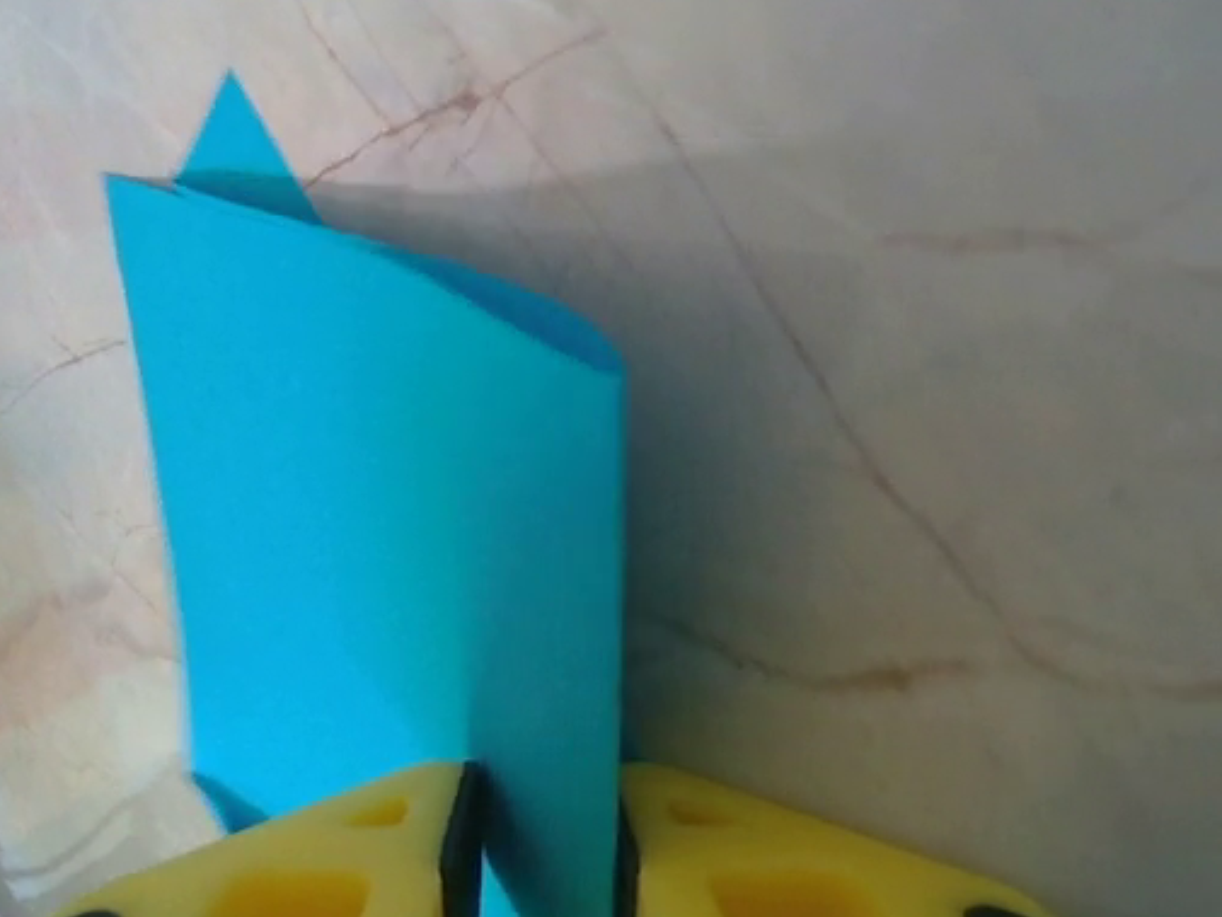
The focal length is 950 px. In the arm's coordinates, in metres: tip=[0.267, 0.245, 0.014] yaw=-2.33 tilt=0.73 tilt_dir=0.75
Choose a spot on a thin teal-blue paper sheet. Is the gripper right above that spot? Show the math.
Thin teal-blue paper sheet: at (385, 429)
Going straight down, the gripper lands at: (538, 809)
Error right in the image ≈ -0.020 m
Error up in the image ≈ 0.035 m
Image right, in the arm's axes = (cos(yaw), sin(yaw)) = (cos(-2.33), sin(-2.33)) = (-0.688, -0.725)
Image up, in the arm's axes = (-sin(yaw), cos(yaw)) = (0.725, -0.688)
Move = error right × image right + error up × image up = -0.020 × (-0.688, -0.725) + 0.035 × (0.725, -0.688) = (0.039, -0.010) m
New position = tip + move = (0.267, 0.245) + (0.039, -0.010) = (0.306, 0.235) m
Distance to move = √(0.039² + (-0.010)²) = 0.040 m
Lined up (within 0.02 m)? 0.040 ≥ 0.02, so no
